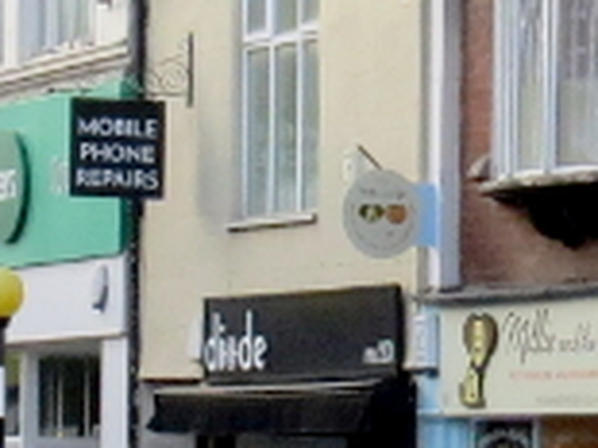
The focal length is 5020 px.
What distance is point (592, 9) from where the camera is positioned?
76.6ft

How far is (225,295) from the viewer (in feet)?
91.1

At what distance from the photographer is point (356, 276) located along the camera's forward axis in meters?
26.1

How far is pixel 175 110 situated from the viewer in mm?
28342

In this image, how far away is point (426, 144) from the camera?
2531 cm

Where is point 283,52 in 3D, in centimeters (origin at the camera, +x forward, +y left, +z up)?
(2725, 8, 93)

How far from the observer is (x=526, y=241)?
80.2ft

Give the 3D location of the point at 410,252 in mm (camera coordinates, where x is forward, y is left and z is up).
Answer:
(25383, -566, -146)

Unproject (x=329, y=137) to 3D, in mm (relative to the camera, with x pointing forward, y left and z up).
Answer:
(26415, -164, 456)

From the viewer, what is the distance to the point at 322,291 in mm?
26390

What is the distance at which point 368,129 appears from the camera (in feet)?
85.0

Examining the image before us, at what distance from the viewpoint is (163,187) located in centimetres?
2828
